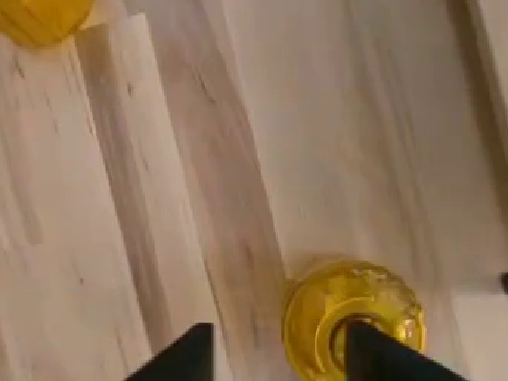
Relative to my gripper, is the small amber vase near column 349, row 290 on the left or the right? right
How much more forward travel do the fingers need to be level with the small amber vase near column 349, row 290? Answer in millimeters. 73 millimetres
